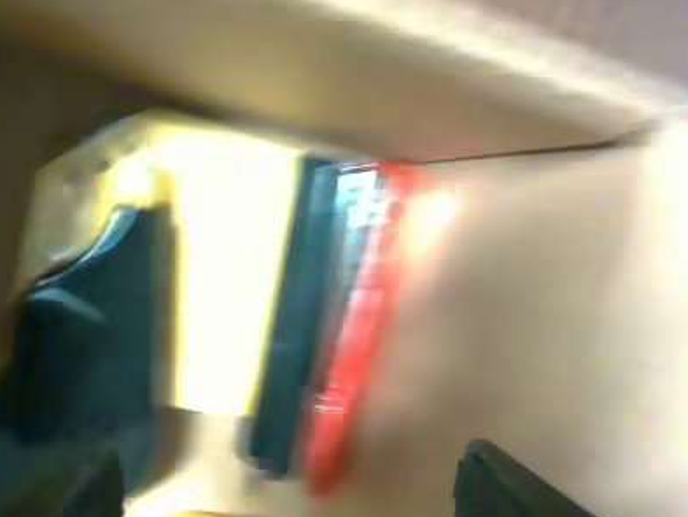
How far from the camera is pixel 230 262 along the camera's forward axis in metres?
0.16

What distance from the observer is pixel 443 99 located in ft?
0.35

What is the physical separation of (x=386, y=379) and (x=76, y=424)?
0.289ft

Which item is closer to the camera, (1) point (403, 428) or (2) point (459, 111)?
(2) point (459, 111)

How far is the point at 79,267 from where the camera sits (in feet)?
0.45

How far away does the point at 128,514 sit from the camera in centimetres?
17.1

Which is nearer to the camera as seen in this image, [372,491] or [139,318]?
[139,318]

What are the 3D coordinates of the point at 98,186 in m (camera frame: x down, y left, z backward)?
(-0.019, 0.066, -0.147)

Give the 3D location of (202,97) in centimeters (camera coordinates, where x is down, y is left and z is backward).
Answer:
(-4.2, 3.7, -14.5)

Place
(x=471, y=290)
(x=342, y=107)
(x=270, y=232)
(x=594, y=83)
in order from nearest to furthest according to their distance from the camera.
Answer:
(x=594, y=83) → (x=342, y=107) → (x=471, y=290) → (x=270, y=232)

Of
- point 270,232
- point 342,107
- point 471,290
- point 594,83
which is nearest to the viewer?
point 594,83

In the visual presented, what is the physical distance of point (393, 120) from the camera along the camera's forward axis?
12.8 cm

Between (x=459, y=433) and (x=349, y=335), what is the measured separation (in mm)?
46

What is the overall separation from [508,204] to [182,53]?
81mm

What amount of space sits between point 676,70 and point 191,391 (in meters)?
0.23

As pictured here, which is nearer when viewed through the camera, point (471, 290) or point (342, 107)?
point (342, 107)

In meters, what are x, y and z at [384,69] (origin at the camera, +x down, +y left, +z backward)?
(-0.032, -0.006, -0.098)

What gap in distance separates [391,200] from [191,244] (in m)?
0.06

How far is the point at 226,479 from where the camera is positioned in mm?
183

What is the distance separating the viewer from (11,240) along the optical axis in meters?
0.15

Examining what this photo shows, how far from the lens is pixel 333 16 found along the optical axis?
8.2 cm

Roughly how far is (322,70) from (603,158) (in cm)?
5.8

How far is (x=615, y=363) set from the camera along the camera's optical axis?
0.11m
